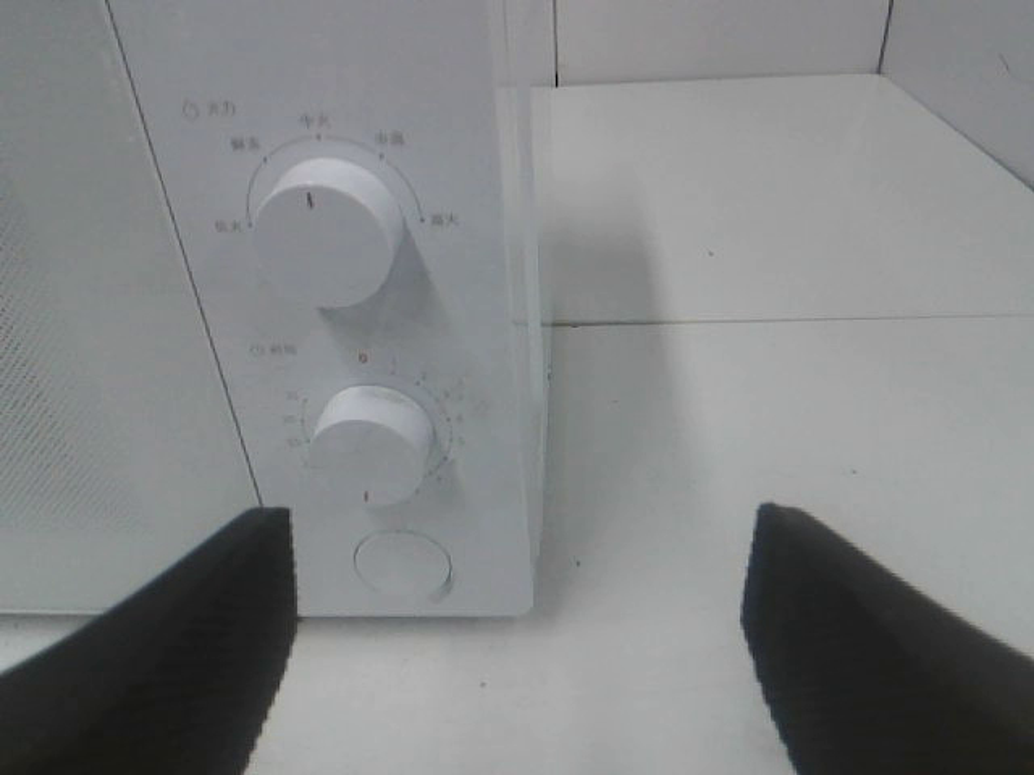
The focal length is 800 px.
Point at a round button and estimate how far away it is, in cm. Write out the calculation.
Position in the image: (401, 562)
Edge pixels: (354, 566), (449, 566)
Apparent size = 449 - 354 = 95 px
Physical size ≈ 3.6 cm
Distance from the camera = focal length * physical size / apparent size = 800 * 3.6 / 95 = 30.3 cm
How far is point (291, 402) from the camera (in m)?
0.26
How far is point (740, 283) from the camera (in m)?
0.58
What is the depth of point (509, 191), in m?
0.24
